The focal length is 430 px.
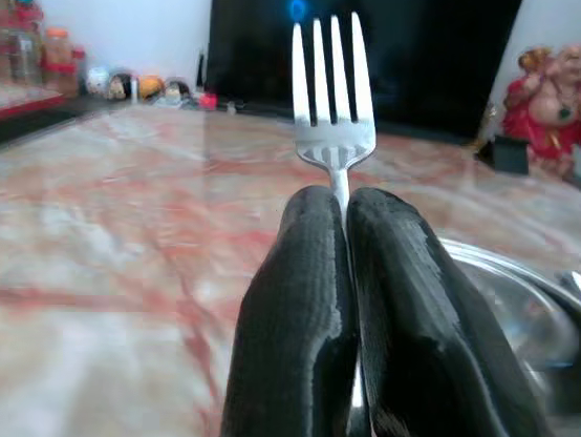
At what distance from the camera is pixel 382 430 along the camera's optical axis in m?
0.07

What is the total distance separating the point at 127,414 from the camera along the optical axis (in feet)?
0.63

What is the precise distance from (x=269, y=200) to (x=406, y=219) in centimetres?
40.1

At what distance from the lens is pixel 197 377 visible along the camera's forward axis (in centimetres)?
22.0

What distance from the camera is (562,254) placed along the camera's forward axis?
446mm

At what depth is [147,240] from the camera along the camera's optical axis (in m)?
0.35

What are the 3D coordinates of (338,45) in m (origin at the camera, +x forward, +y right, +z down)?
(0.127, 0.014, -0.051)

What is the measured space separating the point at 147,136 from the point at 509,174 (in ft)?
2.04

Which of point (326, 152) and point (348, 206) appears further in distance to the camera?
point (326, 152)

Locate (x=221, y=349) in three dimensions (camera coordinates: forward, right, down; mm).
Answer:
(242, -39, 75)

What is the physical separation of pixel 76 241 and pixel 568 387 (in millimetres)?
344

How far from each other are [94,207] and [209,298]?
181 millimetres

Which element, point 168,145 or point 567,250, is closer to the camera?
point 567,250

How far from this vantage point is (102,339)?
0.770ft

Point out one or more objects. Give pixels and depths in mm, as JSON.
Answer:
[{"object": "silver fork", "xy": [336, 140], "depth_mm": 119}]

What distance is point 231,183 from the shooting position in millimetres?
510

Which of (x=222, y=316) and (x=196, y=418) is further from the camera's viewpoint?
(x=222, y=316)

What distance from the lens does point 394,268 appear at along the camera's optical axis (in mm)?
66
